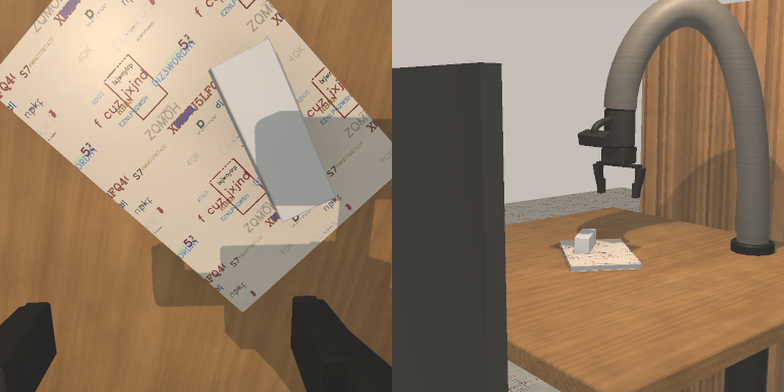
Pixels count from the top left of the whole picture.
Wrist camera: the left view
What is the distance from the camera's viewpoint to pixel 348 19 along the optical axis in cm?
20.7

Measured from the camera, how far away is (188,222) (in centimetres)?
22.6

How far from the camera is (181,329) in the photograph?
0.257 m

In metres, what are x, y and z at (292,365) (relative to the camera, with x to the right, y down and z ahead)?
(0.067, 0.117, 0.265)

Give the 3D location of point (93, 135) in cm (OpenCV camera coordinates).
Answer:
(-5.6, -3.3, 21.3)

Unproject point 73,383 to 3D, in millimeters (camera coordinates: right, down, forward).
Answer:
(-84, 128, 268)

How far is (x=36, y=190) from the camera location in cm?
23.2

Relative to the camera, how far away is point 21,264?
24.4 cm

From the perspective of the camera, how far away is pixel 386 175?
21.9cm

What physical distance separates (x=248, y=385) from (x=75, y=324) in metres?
0.126

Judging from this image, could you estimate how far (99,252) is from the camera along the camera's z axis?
0.242 meters

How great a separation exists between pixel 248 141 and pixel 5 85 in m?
0.131

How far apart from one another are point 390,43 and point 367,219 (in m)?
0.102

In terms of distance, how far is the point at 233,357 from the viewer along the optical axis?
0.263 meters

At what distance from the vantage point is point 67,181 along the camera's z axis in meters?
0.230

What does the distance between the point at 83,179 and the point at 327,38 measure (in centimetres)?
15.9

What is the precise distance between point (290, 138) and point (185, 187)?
0.068m

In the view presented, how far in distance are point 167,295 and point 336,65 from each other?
0.566ft
